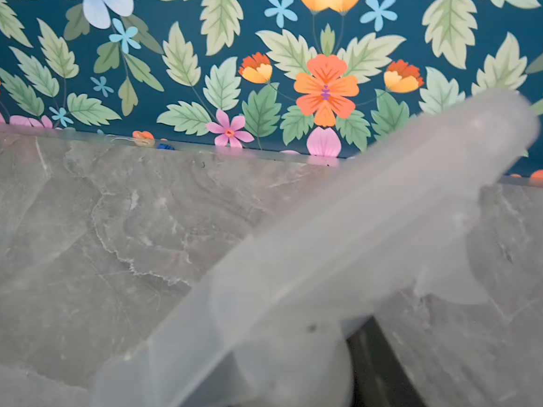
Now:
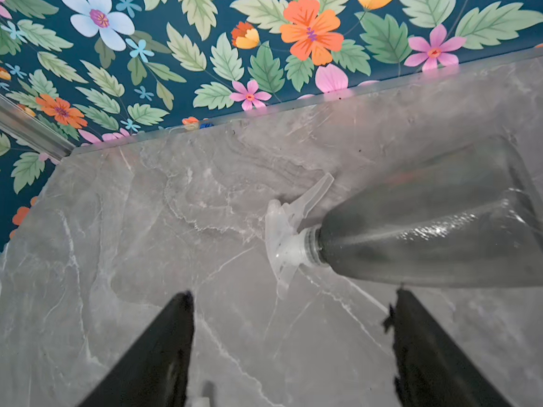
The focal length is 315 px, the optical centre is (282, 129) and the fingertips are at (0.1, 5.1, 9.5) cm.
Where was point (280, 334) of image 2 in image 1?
out of view
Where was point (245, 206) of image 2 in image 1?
[208, 257]
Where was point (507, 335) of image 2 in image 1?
out of view
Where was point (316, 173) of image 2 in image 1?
[304, 240]
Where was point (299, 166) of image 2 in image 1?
[282, 226]
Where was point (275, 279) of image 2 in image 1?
[238, 373]
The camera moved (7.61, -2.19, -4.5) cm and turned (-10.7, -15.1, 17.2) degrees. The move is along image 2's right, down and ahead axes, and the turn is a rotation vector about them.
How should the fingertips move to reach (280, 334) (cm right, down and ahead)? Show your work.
Same point in image 1: out of view, so can't triangulate
Depth ≈ 25.9 cm
Right of the camera ≈ -0.2 cm
Down from the camera ≈ 15.7 cm
Offset = (right, down, depth) - fingertips = (-0.2, 15.7, 25.9) - (0.1, 5.1, 9.5) = (-0.3, 10.6, 16.4) cm
Would closing now pinch that exact spot? no
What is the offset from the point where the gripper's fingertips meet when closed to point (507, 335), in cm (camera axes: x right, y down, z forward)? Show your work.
Same point in image 1: out of view, so can't triangulate
Depth ≈ 19.9 cm
Right of the camera ≈ 14.2 cm
Down from the camera ≈ 12.2 cm
Offset = (right, down, depth) - fingertips = (14.2, 12.2, 19.9) - (0.1, 5.1, 9.5) = (14.1, 7.1, 10.4) cm
Would closing now pinch that exact spot? no
